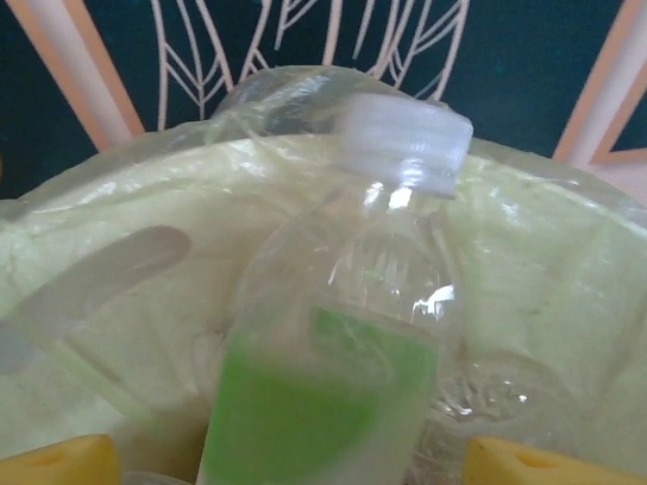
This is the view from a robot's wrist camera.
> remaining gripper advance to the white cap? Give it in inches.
3.1 in.
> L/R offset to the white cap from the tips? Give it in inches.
Looks like 1.3 in right.
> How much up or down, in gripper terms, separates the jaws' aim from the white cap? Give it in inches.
Moving 1.9 in up aligns it.
